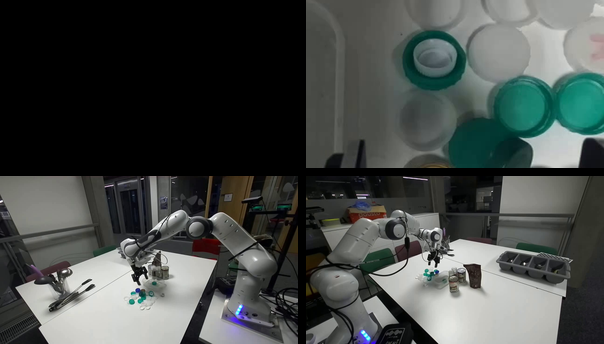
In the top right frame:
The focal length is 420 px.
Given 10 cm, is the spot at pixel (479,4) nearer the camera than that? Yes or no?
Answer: no
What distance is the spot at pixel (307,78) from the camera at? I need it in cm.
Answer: 27.2 cm
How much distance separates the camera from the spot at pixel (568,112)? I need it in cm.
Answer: 28.1 cm
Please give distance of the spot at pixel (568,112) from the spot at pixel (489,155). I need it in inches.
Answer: 2.6 in
